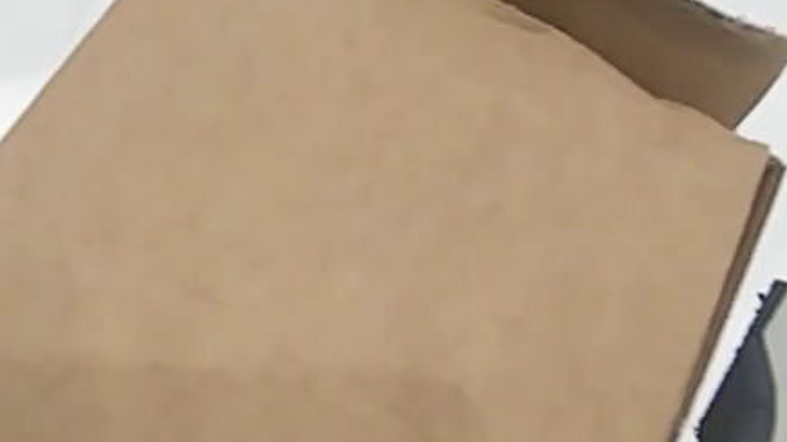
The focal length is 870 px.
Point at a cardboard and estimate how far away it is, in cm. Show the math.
Location: (349, 278)
Edges: (57, 74), (680, 420)
Span in the image = √((680 − 57)² + (420 − 74)²) = 713 px
Physical span ≈ 8.5 cm
Distance = focal length × physical span / span in the image = 870 × 8.5 / 713 = 10.4 cm
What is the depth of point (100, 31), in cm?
10.9
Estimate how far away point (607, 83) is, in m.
0.110
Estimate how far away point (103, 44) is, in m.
0.108
